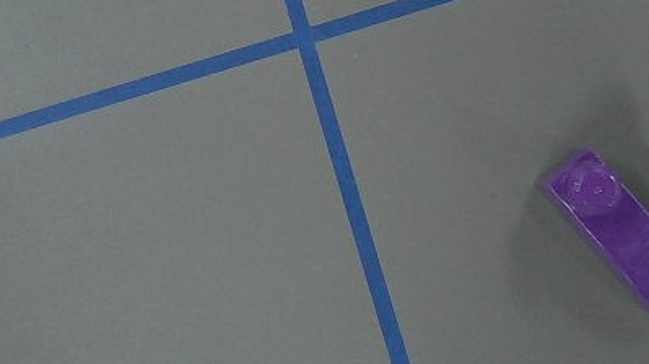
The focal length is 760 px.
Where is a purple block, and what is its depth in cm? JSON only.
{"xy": [591, 192], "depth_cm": 37.9}
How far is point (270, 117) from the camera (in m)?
0.440
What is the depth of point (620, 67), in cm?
44.0
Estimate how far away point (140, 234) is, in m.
0.434
